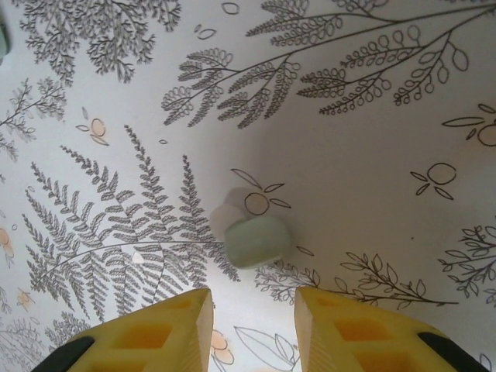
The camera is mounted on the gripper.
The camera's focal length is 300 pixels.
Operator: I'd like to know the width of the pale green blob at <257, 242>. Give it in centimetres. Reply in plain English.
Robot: Side to side, the width of the pale green blob at <257, 242> is about 1.5 centimeters.
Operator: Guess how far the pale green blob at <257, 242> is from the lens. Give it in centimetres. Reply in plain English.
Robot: The camera sees the pale green blob at <257, 242> at a depth of 9.8 centimeters.
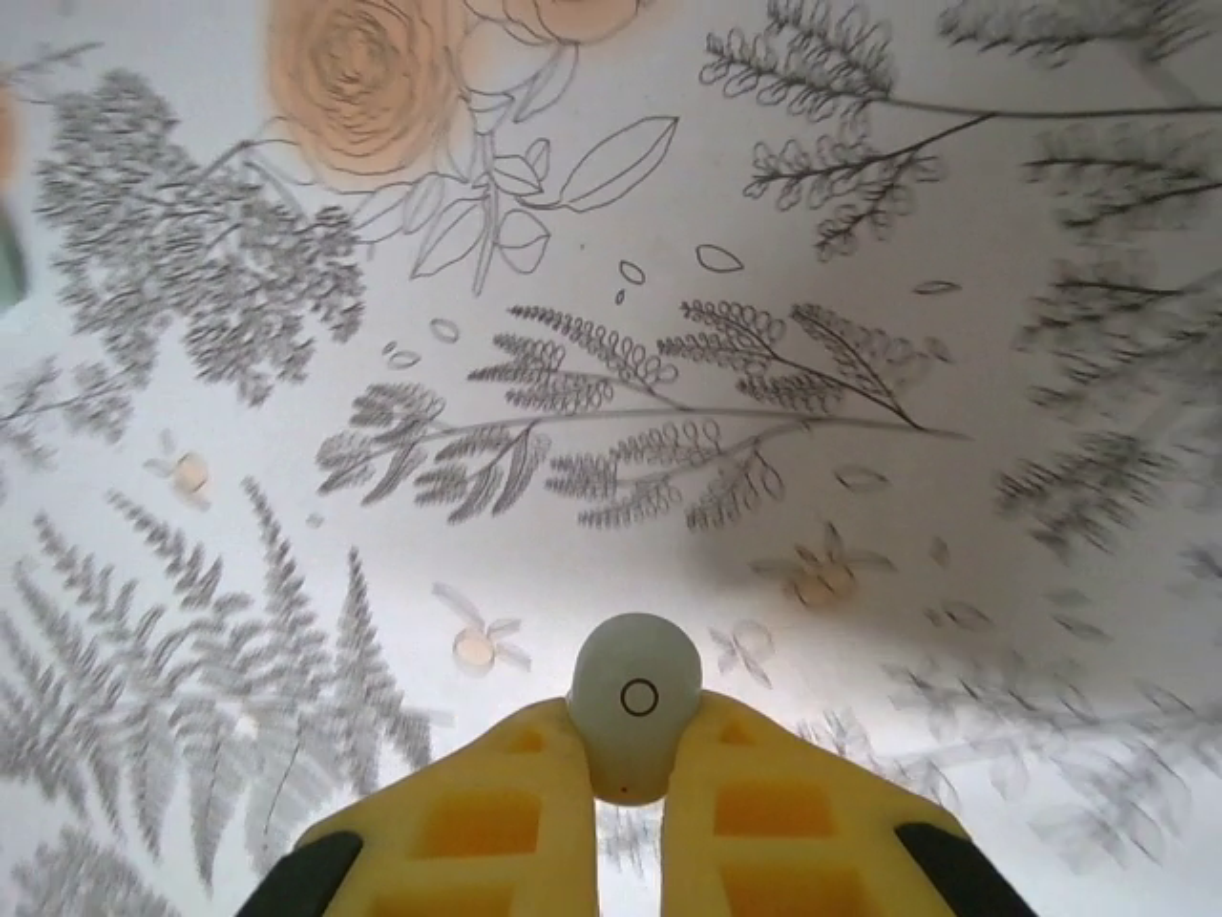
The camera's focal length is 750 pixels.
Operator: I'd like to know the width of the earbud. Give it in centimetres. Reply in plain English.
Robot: Side to side, the width of the earbud is about 1.4 centimeters.
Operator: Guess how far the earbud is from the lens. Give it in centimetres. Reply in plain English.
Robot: The camera sees the earbud at a depth of 8.2 centimeters.
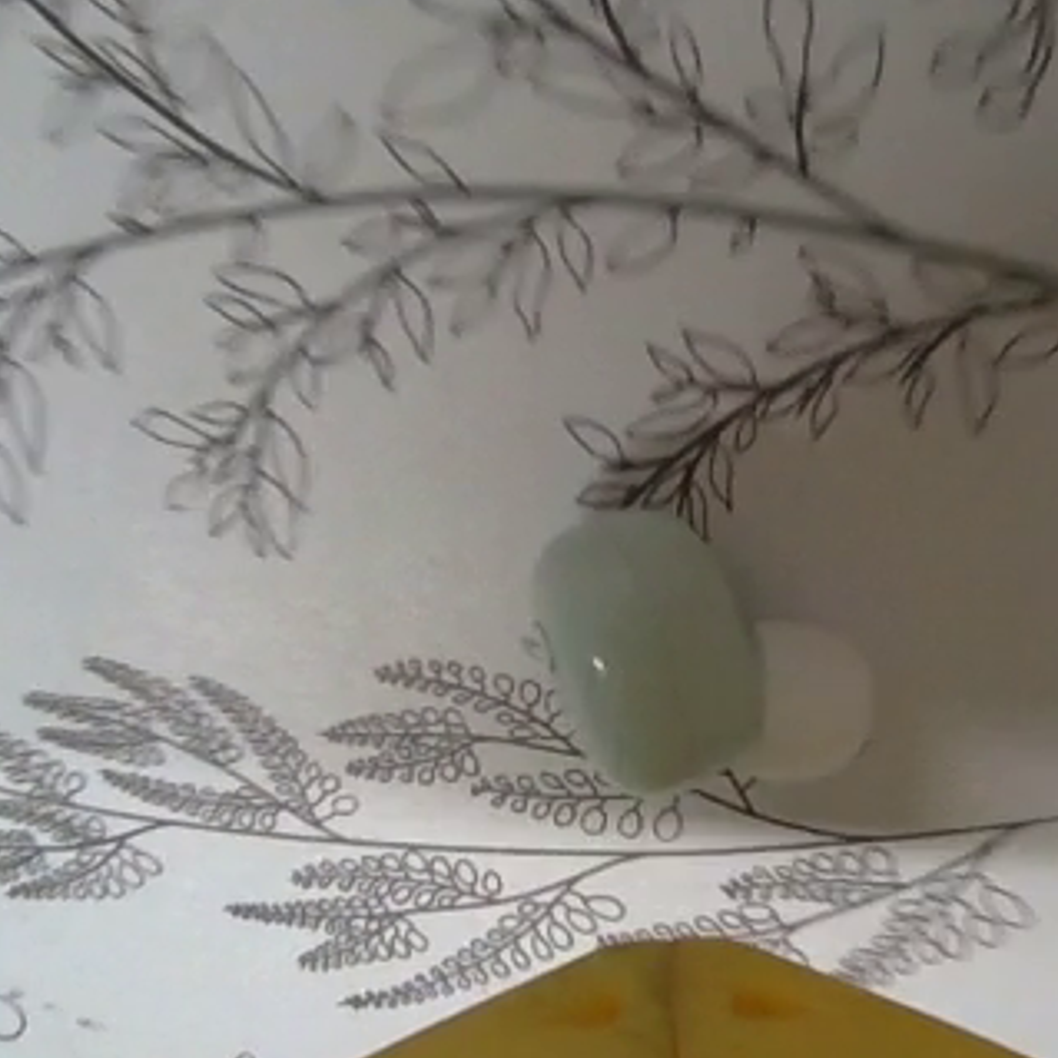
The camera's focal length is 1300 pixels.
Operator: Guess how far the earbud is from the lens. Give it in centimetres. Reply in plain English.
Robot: The camera sees the earbud at a depth of 9.3 centimeters.
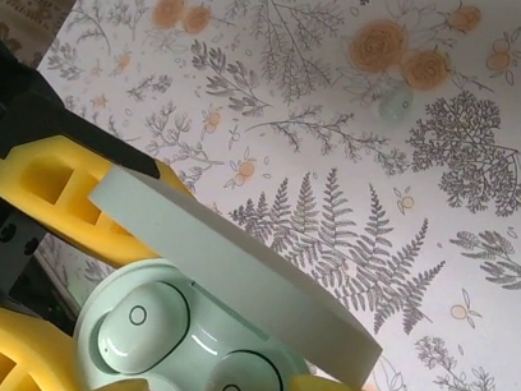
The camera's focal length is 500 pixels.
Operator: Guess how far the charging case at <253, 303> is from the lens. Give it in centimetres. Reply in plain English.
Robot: The camera sees the charging case at <253, 303> at a depth of 7.7 centimeters.
